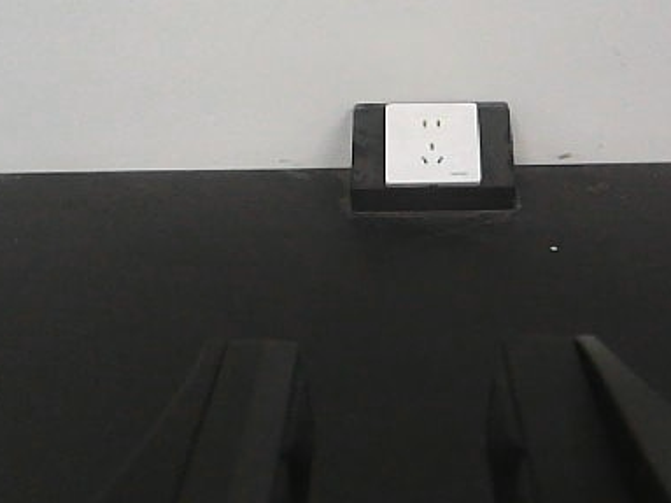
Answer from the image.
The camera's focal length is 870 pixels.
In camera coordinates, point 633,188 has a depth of 76 centimetres.
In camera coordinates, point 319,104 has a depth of 80 centimetres.
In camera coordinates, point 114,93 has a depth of 81 centimetres.
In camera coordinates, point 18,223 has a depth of 78 centimetres.
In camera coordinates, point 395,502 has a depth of 49 centimetres.
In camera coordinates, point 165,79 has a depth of 80 centimetres.
